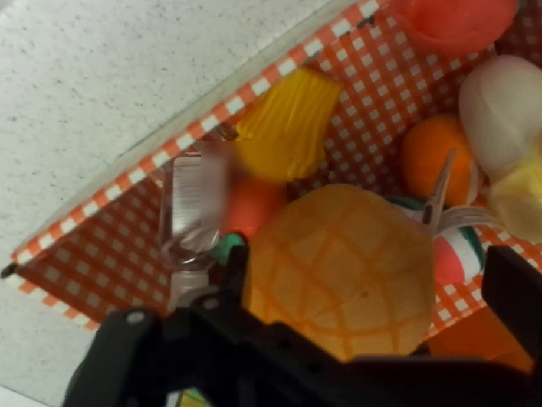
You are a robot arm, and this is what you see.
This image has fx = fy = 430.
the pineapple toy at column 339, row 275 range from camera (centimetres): 17
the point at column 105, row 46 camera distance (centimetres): 21
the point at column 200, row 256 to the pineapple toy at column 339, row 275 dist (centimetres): 8
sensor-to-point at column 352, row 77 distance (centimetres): 24
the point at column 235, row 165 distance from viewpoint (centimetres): 23
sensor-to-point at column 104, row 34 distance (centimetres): 21
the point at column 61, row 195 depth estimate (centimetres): 25
